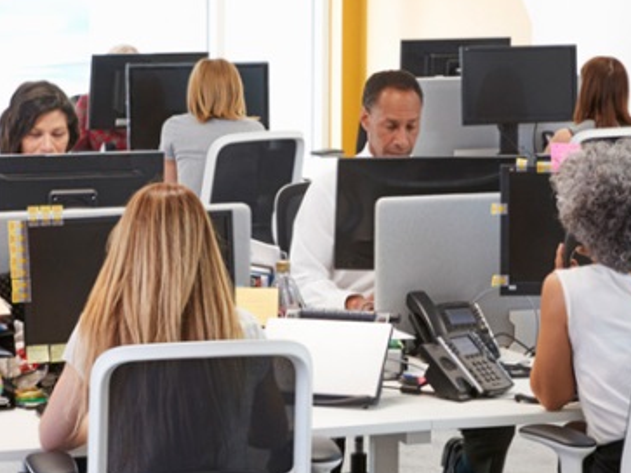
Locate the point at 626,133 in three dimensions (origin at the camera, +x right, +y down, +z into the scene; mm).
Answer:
(1132, -376, 7389)

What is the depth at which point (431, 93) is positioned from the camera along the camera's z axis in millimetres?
9127

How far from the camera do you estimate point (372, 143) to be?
6.32 meters

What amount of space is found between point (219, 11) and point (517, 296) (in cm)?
797

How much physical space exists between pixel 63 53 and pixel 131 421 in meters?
9.22

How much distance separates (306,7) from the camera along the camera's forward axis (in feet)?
43.7

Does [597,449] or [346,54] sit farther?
[346,54]

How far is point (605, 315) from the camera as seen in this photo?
14.4 feet

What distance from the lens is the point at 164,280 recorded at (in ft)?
13.0

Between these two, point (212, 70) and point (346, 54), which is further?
point (346, 54)

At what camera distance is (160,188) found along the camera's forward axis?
403cm

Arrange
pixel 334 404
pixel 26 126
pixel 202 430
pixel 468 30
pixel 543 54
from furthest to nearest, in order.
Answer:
pixel 468 30 > pixel 543 54 > pixel 26 126 > pixel 334 404 > pixel 202 430

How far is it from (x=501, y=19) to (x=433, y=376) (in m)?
6.98

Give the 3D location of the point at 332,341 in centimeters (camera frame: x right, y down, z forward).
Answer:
(4, 24, 463)

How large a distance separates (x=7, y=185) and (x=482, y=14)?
657cm

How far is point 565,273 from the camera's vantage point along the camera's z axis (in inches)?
175

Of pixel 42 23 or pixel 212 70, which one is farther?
pixel 42 23

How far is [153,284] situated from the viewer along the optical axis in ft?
12.9

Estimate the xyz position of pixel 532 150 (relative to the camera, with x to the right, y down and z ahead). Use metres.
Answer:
(0.99, -0.39, 9.25)

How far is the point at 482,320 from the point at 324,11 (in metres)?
8.49

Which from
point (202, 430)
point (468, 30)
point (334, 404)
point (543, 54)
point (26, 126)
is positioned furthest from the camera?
point (468, 30)

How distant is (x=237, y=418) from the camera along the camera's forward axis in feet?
12.4

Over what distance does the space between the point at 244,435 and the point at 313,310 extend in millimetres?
1113
